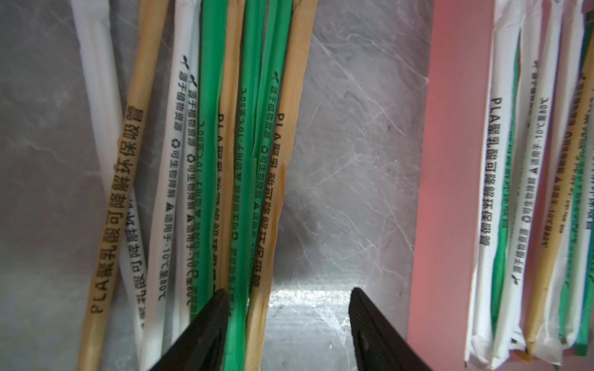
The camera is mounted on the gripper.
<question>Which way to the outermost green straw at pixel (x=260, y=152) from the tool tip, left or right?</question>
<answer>Left</answer>
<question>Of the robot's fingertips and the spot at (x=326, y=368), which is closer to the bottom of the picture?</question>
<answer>The spot at (x=326, y=368)</answer>
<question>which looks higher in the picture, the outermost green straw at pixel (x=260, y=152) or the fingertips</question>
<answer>The outermost green straw at pixel (x=260, y=152)</answer>
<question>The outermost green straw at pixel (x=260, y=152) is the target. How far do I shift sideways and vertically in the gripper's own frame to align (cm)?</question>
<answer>Left: 2 centimeters, then up: 5 centimeters</answer>
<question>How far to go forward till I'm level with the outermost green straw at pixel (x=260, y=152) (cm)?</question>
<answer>5 centimeters</answer>
